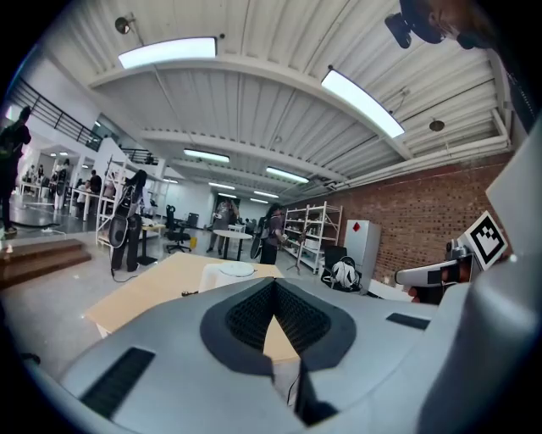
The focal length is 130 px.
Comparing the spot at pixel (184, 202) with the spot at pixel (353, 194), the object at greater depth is the spot at pixel (184, 202).
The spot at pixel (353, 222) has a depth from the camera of 234 centimeters.
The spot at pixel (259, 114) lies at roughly 176 centimeters from the camera.
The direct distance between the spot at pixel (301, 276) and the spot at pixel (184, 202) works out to 528 centimeters.
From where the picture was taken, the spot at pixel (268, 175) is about 455 centimeters away.
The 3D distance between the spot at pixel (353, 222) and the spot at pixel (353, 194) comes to 122 centimeters.
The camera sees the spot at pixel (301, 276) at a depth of 285 centimeters.
